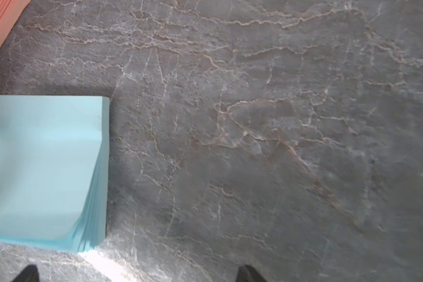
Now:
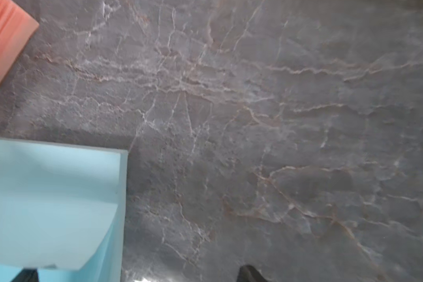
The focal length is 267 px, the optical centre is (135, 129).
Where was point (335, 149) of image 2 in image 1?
[278, 83]
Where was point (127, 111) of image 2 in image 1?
[108, 67]
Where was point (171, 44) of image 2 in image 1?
[143, 8]
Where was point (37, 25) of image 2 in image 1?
[29, 0]
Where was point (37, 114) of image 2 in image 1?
[31, 75]
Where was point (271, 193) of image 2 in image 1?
[229, 124]
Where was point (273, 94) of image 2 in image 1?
[227, 43]
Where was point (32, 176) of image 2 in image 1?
[28, 127]
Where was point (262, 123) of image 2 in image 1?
[219, 67]
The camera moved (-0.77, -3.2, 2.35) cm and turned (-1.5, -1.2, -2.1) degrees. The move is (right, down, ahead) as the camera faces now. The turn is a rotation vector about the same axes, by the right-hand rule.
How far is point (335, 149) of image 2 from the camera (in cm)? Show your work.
Same point in image 1: (278, 83)
Lens distortion: small
With the camera's turn undone = (278, 83) rotated by (1.5, 1.2, 2.1) degrees = (288, 81)
Disparity in y = 81 − 149 = -68 px
Pixels from centre = 81 − 129 = -48 px
Depth = (focal length × move down − pixels from centre × move ahead) ÷ disparity = (267 × (-3.2) − (-48) × 2.35) ÷ (-68) = (-854.4 − (-112.8)) ÷ (-68) = -741.6 ÷ (-68) = 10.9 cm
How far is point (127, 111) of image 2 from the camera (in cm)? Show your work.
Same point in image 1: (108, 67)
Lens distortion: small
With the camera's turn undone = (108, 67) rotated by (1.5, 1.2, 2.1) degrees = (116, 59)
Disparity in y = 59 − 111 = -52 px
Pixels from centre = 59 − 129 = -70 px
Depth = (focal length × move down − pixels from centre × move ahead) ÷ disparity = (267 × (-3.2) − (-70) × 2.35) ÷ (-52) = (-854.4 − (-164.5)) ÷ (-52) = -689.9 ÷ (-52) = 13.3 cm
